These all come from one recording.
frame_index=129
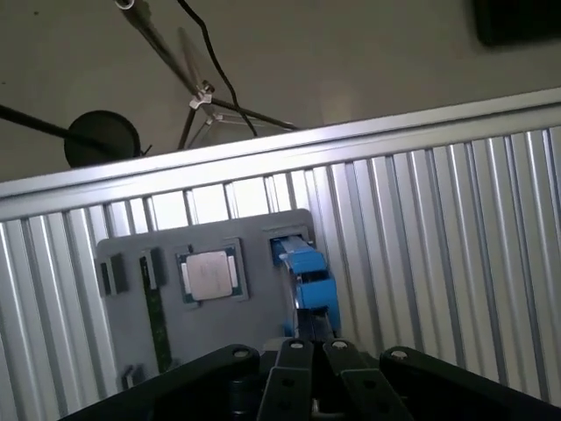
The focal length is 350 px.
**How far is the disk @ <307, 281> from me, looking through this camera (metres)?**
~0.187m

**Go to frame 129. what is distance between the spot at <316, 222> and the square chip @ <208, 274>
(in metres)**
~0.114m

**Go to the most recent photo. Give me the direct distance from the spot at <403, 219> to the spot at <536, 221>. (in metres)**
~0.139m

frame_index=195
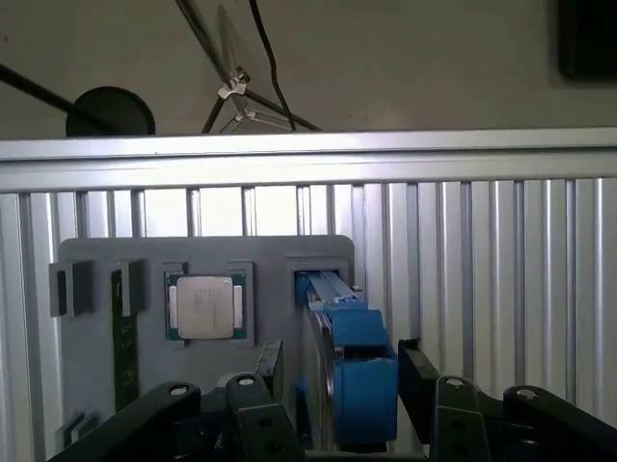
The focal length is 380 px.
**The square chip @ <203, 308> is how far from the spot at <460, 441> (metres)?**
~0.203m

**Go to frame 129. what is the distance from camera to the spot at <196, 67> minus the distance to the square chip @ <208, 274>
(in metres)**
~0.821m

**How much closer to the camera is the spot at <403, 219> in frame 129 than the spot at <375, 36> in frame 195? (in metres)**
0.760m

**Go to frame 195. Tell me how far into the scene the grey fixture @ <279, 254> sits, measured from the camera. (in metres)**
~0.271m

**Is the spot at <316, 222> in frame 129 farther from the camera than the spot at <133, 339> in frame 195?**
yep

